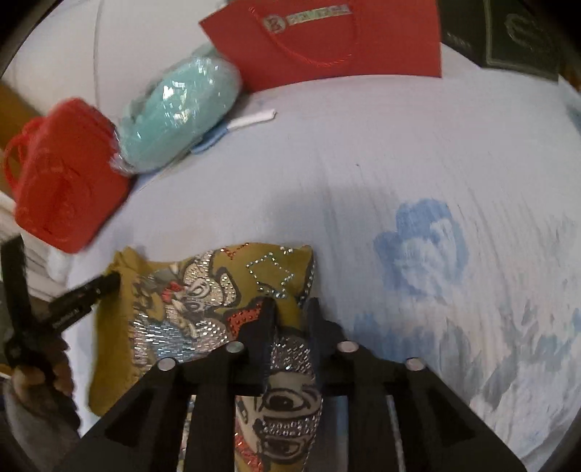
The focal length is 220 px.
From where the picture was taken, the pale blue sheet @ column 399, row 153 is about 152mm away.
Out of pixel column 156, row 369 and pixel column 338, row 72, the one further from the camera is pixel column 338, row 72.
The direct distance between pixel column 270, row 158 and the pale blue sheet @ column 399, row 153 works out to 118mm.
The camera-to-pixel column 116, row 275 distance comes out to 197mm.
